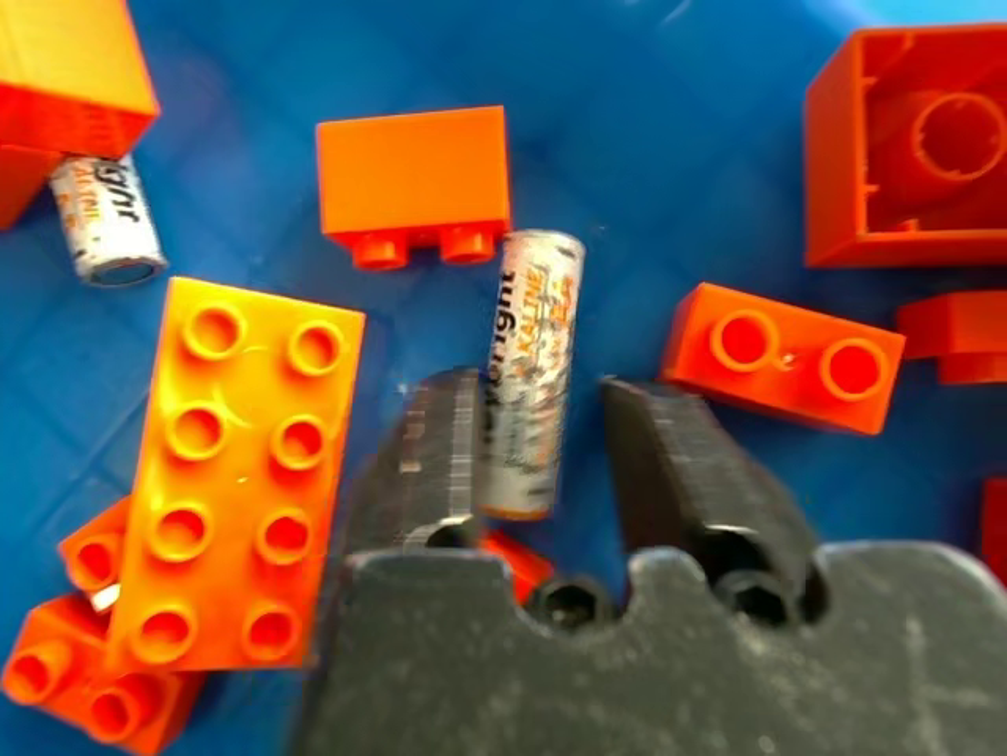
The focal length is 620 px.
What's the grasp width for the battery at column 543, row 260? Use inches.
Around 0.6 in

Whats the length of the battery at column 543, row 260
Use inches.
Around 1.9 in

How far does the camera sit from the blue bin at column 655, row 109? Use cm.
Around 11.8 cm

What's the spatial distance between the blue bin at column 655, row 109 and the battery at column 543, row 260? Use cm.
Around 4.0 cm

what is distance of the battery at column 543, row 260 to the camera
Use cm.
Around 10.7 cm

